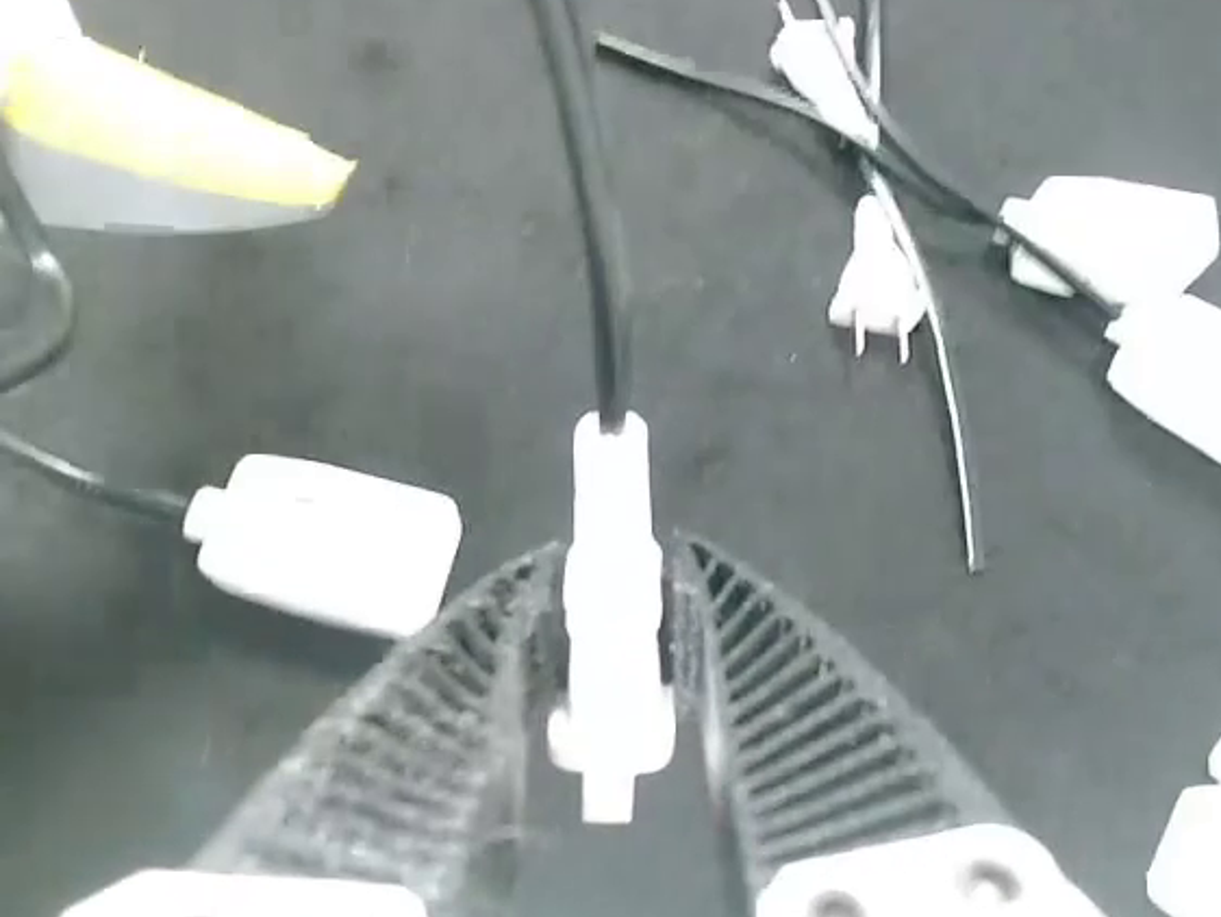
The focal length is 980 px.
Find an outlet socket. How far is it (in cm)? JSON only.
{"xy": [329, 548], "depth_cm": 22.8}
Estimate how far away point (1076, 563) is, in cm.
26.4
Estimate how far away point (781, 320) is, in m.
0.277
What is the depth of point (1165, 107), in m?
0.332
